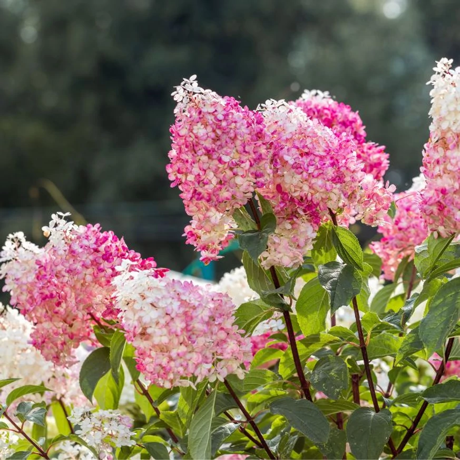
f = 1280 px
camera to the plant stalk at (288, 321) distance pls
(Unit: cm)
139.1 cm
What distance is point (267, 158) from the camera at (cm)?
134.6 cm
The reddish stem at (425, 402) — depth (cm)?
140.7 cm
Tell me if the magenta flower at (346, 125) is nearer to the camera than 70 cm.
No
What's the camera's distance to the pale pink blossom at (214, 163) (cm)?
133.0 cm
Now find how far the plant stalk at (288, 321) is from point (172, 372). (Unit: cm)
16.4 cm
